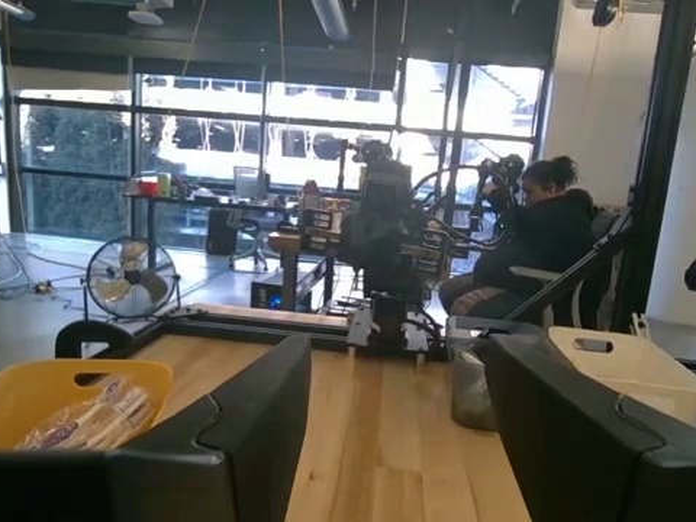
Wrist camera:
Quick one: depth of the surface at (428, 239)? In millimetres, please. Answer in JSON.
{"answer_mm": 584}
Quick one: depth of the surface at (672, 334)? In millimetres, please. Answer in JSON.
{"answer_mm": 3563}
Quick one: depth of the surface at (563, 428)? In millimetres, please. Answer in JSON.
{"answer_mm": 73}
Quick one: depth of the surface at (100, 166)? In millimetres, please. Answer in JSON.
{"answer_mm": 4693}
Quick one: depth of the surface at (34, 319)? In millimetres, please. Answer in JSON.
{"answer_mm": 3197}
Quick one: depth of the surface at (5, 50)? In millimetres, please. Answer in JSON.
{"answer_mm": 4528}
